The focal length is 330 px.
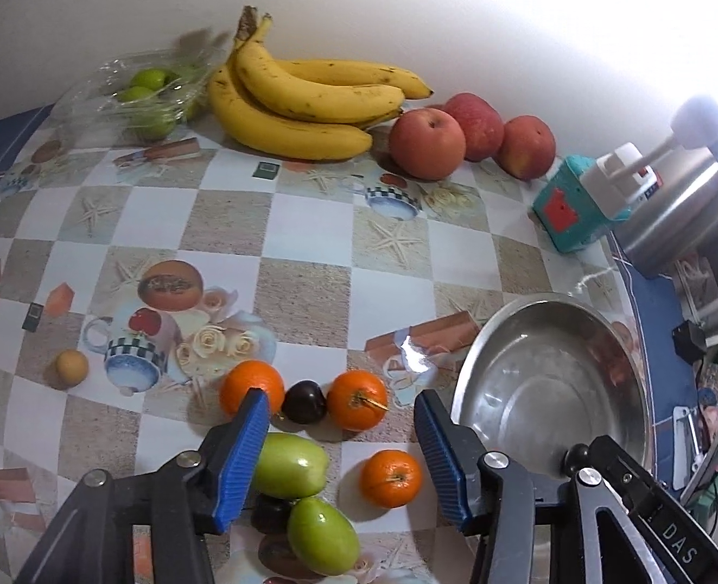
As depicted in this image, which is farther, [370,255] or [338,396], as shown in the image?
[370,255]

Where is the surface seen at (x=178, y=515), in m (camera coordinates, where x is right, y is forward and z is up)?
(-0.037, 0.051, -0.047)

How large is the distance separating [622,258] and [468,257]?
29.0cm

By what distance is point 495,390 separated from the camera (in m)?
0.23

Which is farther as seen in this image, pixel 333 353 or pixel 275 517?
pixel 333 353

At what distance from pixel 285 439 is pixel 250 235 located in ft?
0.51

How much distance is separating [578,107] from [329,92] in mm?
362

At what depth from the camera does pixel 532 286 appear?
0.952ft

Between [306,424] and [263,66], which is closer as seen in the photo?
[306,424]

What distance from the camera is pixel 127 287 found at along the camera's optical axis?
0.21m

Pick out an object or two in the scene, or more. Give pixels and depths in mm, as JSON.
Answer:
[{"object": "table", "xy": [300, 299], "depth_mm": 234}, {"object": "dark plum", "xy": [303, 401], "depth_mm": 186}]

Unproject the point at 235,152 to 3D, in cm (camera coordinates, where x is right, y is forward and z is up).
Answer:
(-11.8, 28.8, 13.7)

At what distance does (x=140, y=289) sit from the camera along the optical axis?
0.21 m

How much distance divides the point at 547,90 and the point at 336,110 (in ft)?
1.00

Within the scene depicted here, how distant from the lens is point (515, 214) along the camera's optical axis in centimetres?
33.1

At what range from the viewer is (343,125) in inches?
11.23

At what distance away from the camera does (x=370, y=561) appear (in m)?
0.16

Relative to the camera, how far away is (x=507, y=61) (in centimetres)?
31.4
